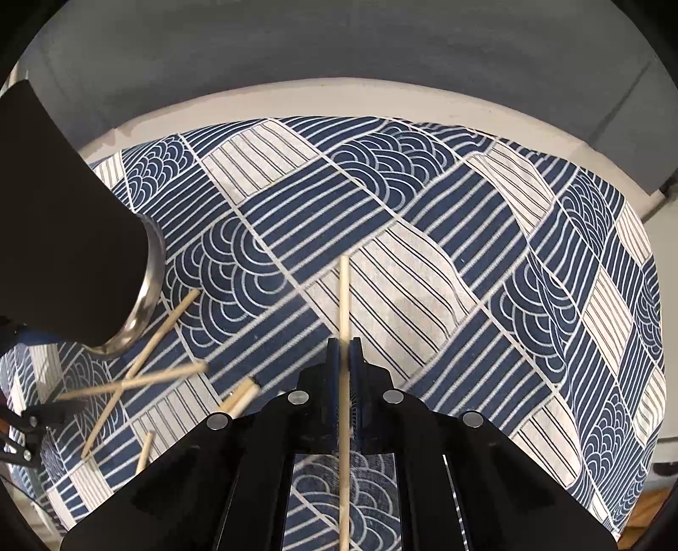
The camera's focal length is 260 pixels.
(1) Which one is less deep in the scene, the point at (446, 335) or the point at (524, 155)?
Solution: point at (446, 335)
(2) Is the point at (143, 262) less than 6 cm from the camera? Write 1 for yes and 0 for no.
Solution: 0
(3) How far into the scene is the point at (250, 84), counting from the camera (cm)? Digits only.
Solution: 21.6
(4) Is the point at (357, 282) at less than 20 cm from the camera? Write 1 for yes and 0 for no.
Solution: 1
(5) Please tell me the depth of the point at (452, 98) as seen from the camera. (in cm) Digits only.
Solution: 20.6
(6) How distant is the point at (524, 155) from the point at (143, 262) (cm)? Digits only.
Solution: 31.2
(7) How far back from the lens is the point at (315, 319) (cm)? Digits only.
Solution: 13.6
